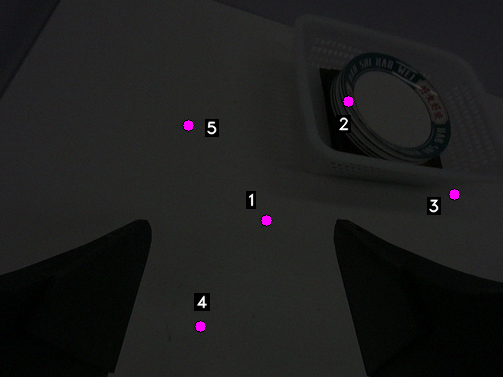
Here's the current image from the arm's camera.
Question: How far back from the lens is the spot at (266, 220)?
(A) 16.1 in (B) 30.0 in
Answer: (A) 16.1 in

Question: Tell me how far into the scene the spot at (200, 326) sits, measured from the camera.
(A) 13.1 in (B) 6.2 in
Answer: (A) 13.1 in

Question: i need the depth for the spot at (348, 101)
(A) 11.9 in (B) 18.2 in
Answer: (B) 18.2 in

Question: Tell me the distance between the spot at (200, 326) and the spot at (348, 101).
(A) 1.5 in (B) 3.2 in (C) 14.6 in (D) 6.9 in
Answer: (C) 14.6 in

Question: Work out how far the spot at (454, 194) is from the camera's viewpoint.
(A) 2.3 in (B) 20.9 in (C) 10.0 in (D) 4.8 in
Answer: (B) 20.9 in

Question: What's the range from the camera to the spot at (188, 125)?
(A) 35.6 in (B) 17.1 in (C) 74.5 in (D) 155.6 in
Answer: (B) 17.1 in

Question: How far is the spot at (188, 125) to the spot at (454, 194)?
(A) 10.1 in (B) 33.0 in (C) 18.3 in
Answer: (C) 18.3 in

